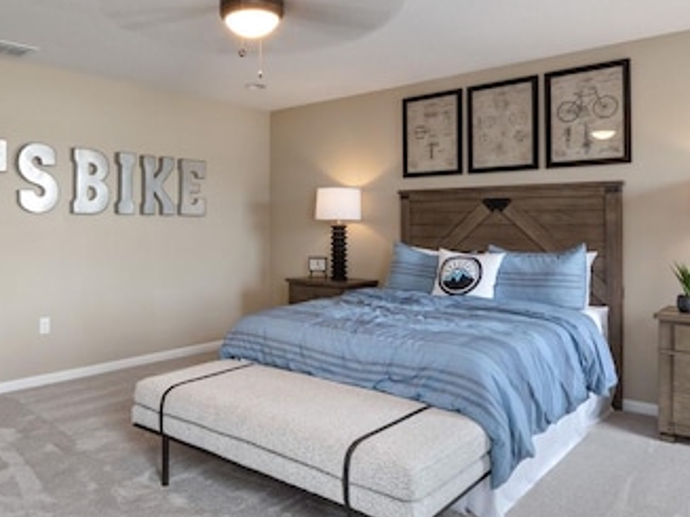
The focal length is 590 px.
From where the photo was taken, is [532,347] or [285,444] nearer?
[285,444]

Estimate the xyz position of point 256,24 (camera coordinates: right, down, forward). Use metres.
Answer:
(-0.41, -1.05, 2.56)

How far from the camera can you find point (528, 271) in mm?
3953

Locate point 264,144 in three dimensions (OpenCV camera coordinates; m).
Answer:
(-0.87, -1.19, 6.02)

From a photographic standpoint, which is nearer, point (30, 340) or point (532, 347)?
point (532, 347)

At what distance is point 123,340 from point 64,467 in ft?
6.91

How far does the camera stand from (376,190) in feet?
17.3

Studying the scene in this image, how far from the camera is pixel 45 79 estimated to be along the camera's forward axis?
4.14 metres

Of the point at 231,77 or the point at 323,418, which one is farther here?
the point at 231,77

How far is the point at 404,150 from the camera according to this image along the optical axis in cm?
505

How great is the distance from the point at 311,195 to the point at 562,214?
7.70 ft

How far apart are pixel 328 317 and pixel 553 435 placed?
1252 millimetres

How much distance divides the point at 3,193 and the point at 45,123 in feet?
2.03

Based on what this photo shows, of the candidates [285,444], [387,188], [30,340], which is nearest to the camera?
[285,444]

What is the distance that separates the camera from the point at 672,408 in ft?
11.6

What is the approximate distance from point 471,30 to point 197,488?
3.01 meters

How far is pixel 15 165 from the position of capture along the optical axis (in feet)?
13.2

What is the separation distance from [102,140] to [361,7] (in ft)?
8.15

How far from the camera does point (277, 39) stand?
370cm

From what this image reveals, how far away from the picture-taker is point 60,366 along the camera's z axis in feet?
14.4

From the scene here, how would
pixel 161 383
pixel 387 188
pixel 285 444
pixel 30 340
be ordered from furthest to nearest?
pixel 387 188 → pixel 30 340 → pixel 161 383 → pixel 285 444

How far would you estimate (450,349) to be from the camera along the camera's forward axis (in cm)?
260

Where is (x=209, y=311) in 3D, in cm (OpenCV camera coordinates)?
(-132, 49, 558)
